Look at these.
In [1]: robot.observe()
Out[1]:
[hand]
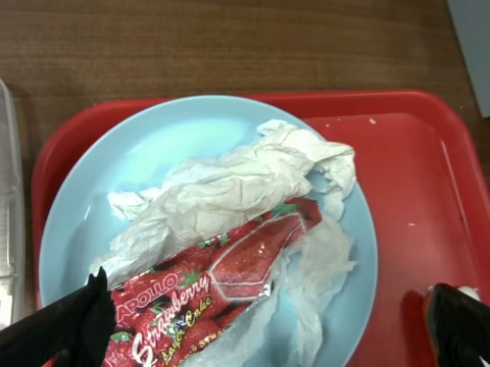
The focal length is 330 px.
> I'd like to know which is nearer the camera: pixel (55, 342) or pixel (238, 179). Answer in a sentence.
Pixel (55, 342) is nearer the lens.
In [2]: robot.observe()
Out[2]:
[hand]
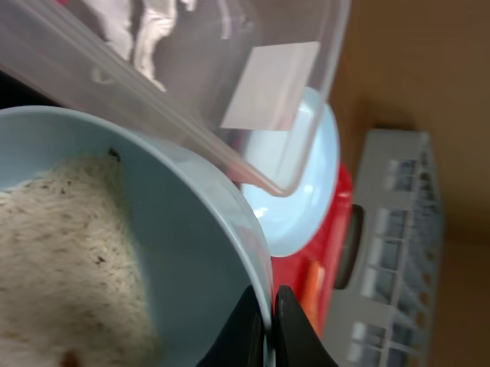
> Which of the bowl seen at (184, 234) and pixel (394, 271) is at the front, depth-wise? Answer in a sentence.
The bowl seen at (184, 234) is closer.
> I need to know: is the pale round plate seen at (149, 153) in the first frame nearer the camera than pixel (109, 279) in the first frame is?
No.
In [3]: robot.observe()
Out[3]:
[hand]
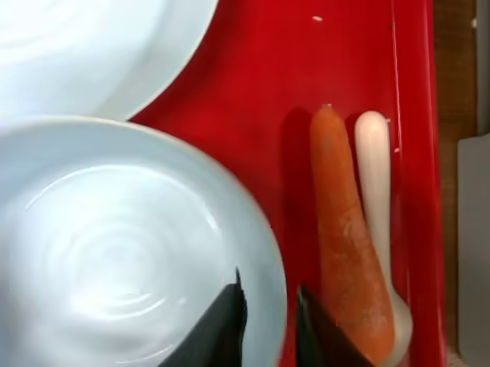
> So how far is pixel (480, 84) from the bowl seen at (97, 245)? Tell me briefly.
Approximately 238 millimetres.
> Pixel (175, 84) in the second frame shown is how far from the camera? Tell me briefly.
Roughly 255 millimetres.
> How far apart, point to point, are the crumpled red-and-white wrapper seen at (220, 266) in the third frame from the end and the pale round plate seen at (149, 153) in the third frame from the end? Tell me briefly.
Approximately 79 millimetres.
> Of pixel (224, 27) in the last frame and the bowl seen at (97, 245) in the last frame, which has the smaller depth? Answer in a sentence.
The bowl seen at (97, 245) in the last frame is in front.
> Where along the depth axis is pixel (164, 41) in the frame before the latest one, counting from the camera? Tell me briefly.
Estimated at 245 millimetres.
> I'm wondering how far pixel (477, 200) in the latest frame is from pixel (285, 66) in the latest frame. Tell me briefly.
Approximately 150 millimetres.
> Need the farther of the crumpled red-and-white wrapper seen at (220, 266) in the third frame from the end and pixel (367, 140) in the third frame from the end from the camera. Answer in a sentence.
It's pixel (367, 140) in the third frame from the end.
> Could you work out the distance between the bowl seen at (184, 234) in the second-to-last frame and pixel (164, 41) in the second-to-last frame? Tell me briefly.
Around 177 millimetres, point to point.
